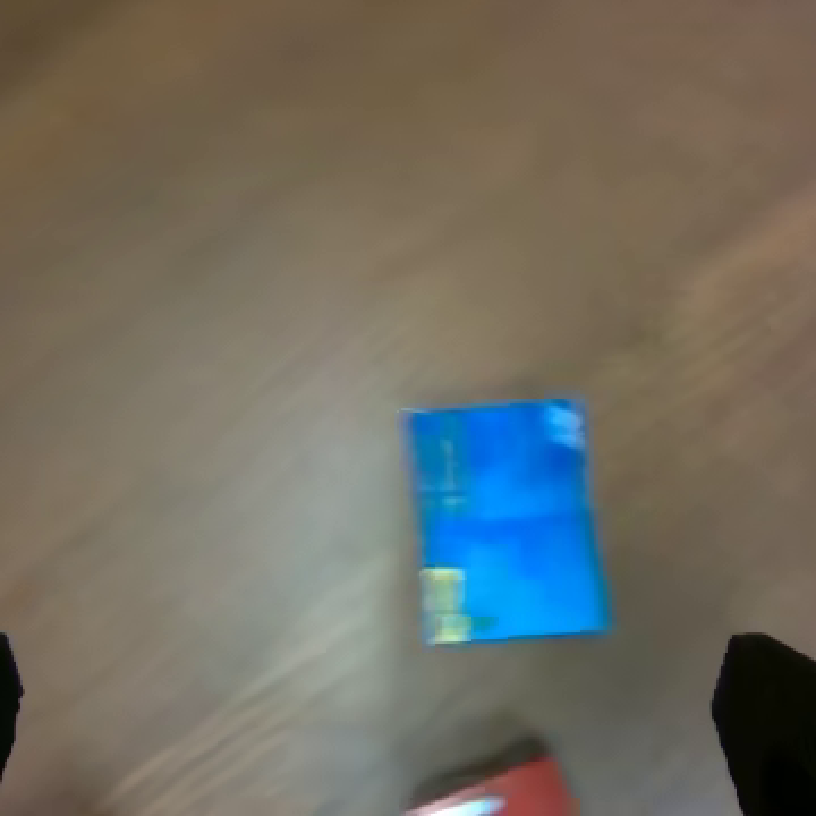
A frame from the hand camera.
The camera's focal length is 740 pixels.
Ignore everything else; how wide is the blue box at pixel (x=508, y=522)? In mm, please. 84 millimeters
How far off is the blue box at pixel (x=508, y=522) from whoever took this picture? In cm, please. 35.3 centimeters
